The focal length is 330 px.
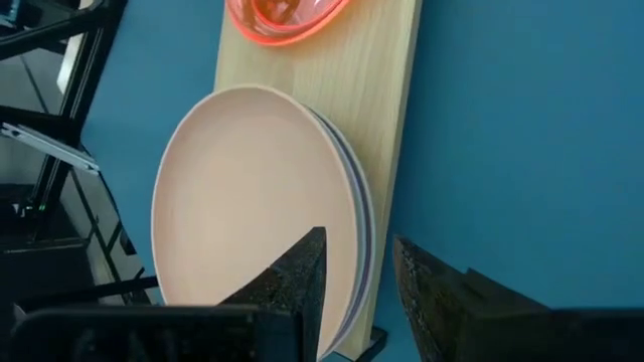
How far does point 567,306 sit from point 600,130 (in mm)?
106

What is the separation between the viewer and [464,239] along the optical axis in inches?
8.90

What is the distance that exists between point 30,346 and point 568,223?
24.0cm

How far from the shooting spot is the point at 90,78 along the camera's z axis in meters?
0.552

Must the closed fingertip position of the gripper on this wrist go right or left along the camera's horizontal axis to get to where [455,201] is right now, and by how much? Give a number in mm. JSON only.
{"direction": "right", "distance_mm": 84}

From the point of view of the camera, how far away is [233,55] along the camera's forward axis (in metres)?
0.306

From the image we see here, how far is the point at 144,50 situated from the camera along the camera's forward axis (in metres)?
0.471

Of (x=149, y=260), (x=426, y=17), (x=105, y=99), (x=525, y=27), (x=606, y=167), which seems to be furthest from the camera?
(x=105, y=99)

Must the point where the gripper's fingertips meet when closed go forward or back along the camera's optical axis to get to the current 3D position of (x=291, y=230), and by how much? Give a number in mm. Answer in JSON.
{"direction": "forward", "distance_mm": 120}

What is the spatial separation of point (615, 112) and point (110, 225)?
2703 millimetres

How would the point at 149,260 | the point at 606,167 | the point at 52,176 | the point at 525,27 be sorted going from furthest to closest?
the point at 52,176 > the point at 149,260 > the point at 525,27 > the point at 606,167

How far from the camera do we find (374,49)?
22.2cm

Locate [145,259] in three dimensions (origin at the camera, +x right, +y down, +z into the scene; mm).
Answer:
(-246, 106, 451)

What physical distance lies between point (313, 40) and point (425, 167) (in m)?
0.130

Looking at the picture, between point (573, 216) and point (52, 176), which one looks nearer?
point (573, 216)

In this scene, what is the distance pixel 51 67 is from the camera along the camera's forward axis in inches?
110.61

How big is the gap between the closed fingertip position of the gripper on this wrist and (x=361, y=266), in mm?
72

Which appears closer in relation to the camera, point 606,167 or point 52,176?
point 606,167

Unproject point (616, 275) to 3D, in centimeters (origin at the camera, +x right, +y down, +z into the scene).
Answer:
(16.6, 5.1, 18.2)

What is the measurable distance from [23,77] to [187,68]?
3548 mm

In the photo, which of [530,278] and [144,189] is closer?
[530,278]

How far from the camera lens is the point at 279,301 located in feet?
0.198

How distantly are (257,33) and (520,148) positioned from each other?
216 mm

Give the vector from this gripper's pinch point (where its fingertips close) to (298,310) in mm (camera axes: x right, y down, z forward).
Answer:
(-15, 5, -49)

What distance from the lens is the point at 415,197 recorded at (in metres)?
0.246

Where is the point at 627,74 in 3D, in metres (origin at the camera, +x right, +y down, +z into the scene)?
(0.171, -0.061, 0.181)

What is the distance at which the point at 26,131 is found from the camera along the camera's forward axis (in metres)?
0.534
